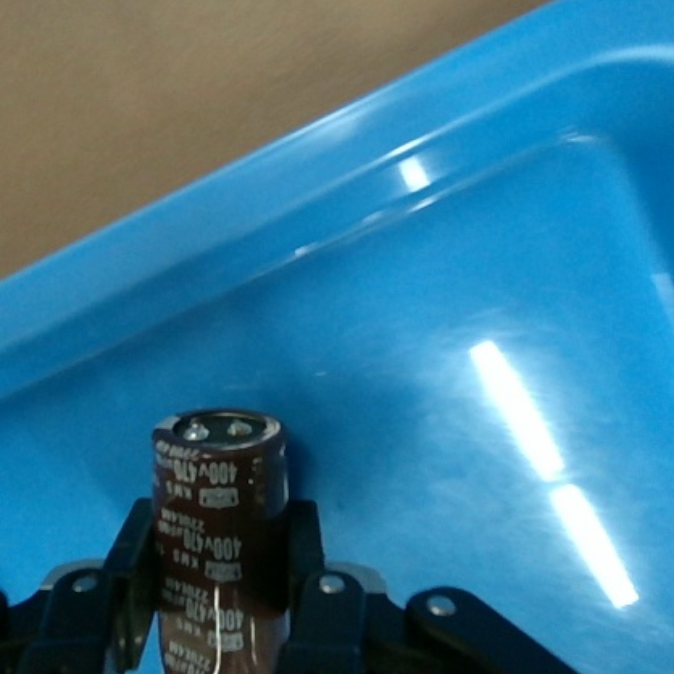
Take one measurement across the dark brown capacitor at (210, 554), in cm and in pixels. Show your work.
Physical size ≈ 2.8 cm
Edges: (159, 556), (285, 553)
Size in the image = sqrt((285 - 159)^2 + (556 - 553)^2) = 126 px
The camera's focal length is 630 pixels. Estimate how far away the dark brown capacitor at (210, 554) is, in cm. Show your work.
Depth = focal length * physical size / size in the image = 630 * 2.8 / 126 = 14.0 cm
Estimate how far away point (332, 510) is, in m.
0.162
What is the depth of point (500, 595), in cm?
16.2
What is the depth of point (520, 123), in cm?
12.9
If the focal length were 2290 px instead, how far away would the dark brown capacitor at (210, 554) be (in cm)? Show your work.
Depth = focal length * physical size / size in the image = 2290 * 2.8 / 126 = 50.9 cm
